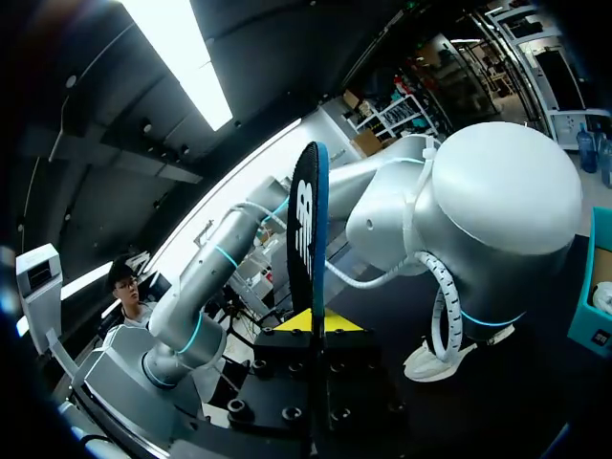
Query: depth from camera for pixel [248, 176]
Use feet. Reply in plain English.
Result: It's 14.6 ft away.
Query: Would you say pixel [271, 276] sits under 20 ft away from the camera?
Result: Yes
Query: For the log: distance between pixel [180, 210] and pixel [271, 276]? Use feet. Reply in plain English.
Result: roughly 10.6 ft
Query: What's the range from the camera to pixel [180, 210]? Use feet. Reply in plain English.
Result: 13.7 ft, roughly.
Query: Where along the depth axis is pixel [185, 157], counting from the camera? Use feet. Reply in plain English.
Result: 10.9 ft from the camera.
